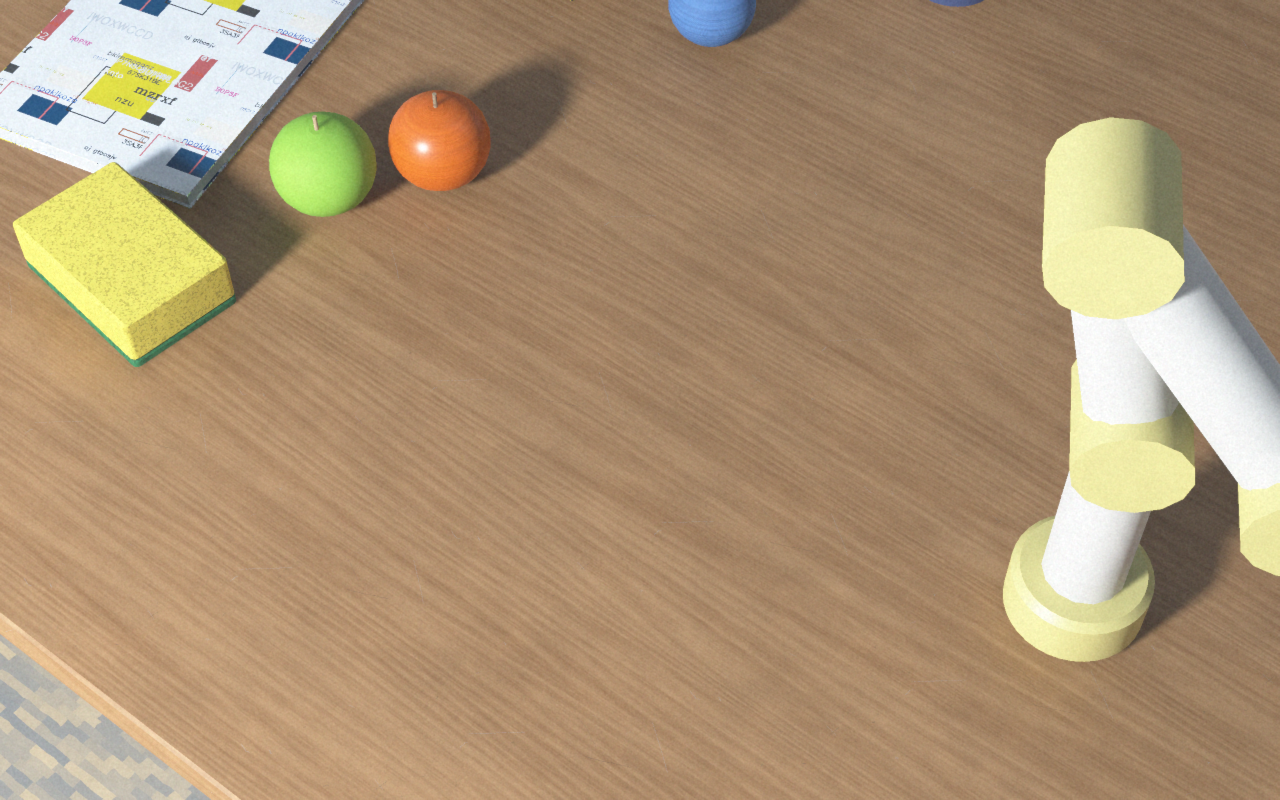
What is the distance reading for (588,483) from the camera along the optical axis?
106.6 centimetres

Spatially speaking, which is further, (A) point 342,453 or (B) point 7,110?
(B) point 7,110

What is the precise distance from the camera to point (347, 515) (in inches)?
41.45

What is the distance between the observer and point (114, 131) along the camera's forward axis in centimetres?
121.4

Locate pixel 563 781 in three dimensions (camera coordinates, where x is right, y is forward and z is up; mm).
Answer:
(-37, 957, -187)

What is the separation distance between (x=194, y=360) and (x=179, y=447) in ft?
0.202

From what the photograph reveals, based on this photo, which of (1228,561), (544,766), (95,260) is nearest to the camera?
(544,766)

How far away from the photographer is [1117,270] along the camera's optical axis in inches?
30.40

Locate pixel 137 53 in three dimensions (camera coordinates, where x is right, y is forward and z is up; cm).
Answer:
(-32.3, 125.7, 22.3)

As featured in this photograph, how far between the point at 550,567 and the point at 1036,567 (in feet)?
0.827

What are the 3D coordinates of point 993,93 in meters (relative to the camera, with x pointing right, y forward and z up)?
(0.226, 1.251, 0.196)

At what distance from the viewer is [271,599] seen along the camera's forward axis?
3.349 ft

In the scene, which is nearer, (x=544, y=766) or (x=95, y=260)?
(x=544, y=766)

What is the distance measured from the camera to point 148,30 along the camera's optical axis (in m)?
1.270

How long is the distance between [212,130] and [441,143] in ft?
0.526

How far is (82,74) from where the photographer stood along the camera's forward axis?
124.5 centimetres

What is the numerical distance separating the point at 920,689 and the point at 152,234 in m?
0.506

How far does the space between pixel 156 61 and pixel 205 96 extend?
48 millimetres

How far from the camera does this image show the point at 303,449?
108.0 centimetres

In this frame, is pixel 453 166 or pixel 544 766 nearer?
pixel 544 766

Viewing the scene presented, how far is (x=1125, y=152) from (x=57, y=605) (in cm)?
58.9

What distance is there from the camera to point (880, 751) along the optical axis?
0.967 metres

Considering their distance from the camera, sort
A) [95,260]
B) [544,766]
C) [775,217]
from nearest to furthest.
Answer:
[544,766]
[95,260]
[775,217]
